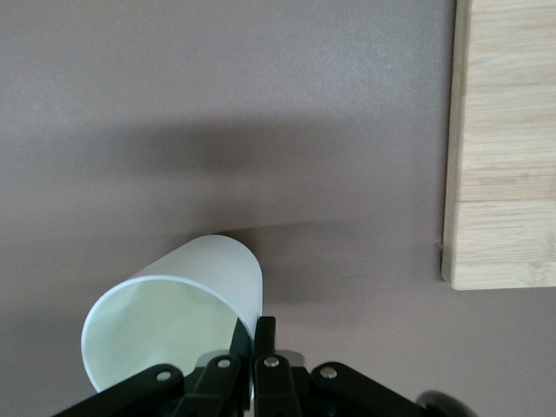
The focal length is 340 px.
Query: Find the distance between point <302, 315> and the camera. Report lengths in metres.
Result: 0.223
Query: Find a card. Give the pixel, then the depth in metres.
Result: Not in frame
Query: How far back from the lens is point <343, 161>, in metres?
Result: 0.196
Query: What's the length of the vector from the cup at pixel <178, 301> to point <434, 73>, in metres?
Result: 0.194
